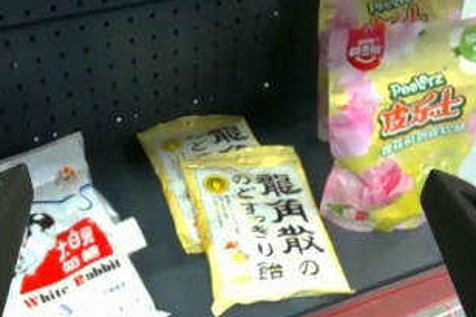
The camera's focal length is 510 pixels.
What's the z-distance of the white bag located at column 62, row 269 from the camera? A rough figure will do.

44 centimeters, roughly.

Measure the width of the yellow bag located at column 271, row 223 from the image. A rough figure will do.

I'd say 12 centimeters.

How far do you reckon the yellow bag located at column 271, row 223 is from the pink-green pouch located at column 402, row 92? A rough figure will do.

approx 17 centimeters

